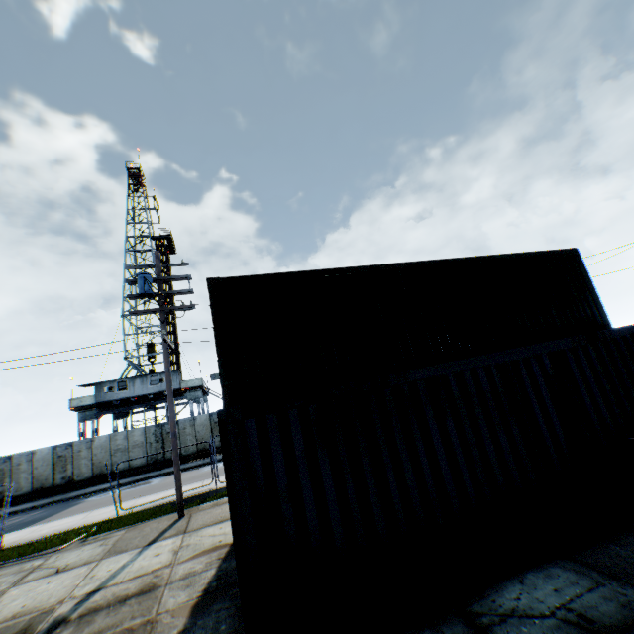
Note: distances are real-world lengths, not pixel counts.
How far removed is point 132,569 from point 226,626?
4199mm

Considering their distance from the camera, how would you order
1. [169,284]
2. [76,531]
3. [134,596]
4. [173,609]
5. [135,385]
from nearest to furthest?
[173,609], [134,596], [76,531], [135,385], [169,284]

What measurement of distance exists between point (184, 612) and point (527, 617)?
198 inches

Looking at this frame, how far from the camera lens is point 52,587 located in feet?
23.7

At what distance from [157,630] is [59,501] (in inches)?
870

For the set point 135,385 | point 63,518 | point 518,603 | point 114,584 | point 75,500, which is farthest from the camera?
point 135,385

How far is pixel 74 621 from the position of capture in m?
5.62

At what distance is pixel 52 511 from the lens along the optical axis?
699 inches

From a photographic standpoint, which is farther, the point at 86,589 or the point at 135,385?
the point at 135,385

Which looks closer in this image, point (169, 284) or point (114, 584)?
point (114, 584)

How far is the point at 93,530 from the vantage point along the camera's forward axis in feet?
36.3

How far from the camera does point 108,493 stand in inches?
778

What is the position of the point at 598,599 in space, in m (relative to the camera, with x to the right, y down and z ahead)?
(3.29, 3.30, 3.70)

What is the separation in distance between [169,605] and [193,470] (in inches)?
730

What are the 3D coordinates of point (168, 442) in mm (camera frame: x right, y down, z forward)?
(-11921, 10087, 25516)

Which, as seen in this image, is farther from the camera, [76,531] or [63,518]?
[63,518]

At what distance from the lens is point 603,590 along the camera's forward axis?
150 inches

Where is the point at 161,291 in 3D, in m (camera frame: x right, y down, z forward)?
(-6.10, -0.99, 12.48)

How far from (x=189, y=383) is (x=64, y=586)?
1002 inches

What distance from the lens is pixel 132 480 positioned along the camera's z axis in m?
21.7

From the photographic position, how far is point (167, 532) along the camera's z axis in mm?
9359

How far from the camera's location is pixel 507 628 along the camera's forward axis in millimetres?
3570

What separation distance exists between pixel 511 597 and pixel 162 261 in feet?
136
